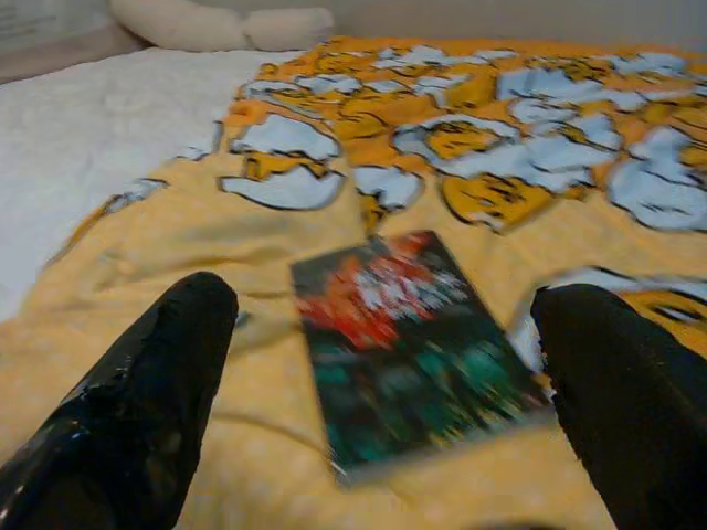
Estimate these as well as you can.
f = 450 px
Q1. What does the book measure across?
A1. 13.3 cm

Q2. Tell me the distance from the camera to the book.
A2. 32.1 cm

